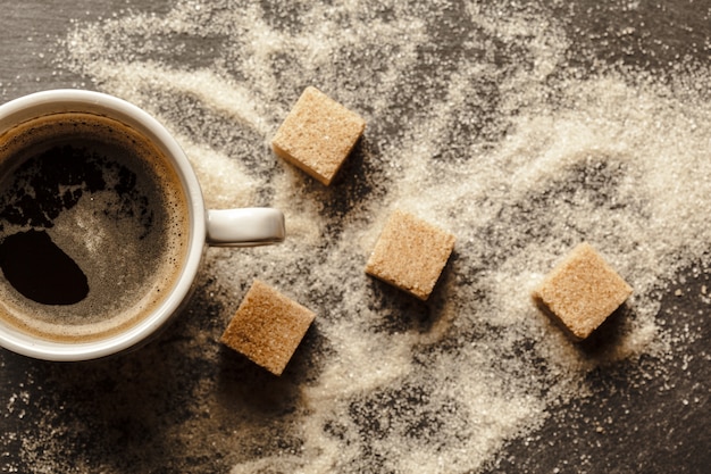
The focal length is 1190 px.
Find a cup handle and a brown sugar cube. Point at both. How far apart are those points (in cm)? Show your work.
Cup handle: at (245, 226), depth ≈ 30.6 cm
Brown sugar cube: at (318, 135), depth ≈ 35.1 cm
Offset across the image ≈ 3.2 cm
Depth offset = 35.1 - 30.6 = 4.5 cm
Straight-line distance = √(offset across the image² + depth offset²) = √(3.2² + 4.5²) = 5.5 cm
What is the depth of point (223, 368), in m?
0.361
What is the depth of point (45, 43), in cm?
35.9
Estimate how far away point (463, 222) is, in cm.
36.4
